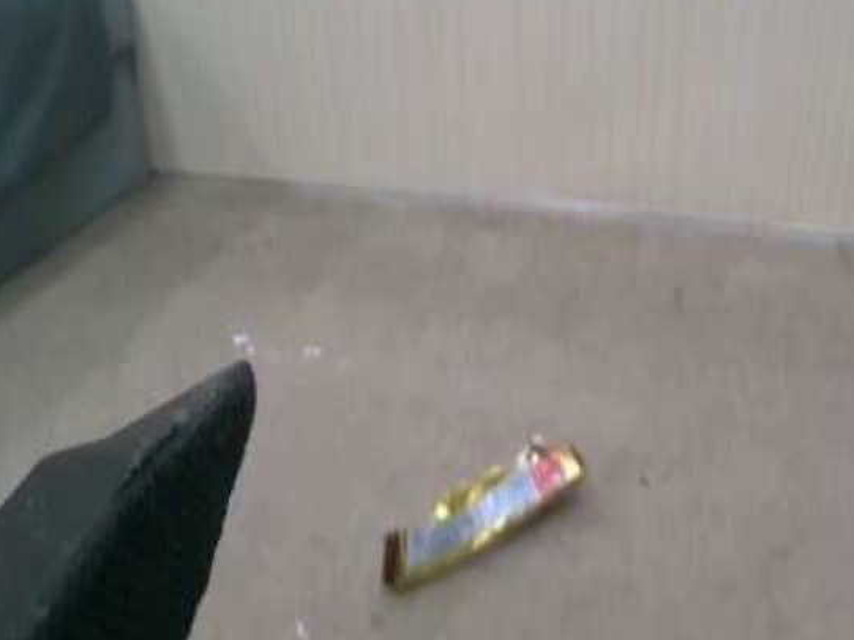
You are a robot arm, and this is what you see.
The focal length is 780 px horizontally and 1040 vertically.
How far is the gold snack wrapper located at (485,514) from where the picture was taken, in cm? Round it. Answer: 68
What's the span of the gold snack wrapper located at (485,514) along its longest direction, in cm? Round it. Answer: 20
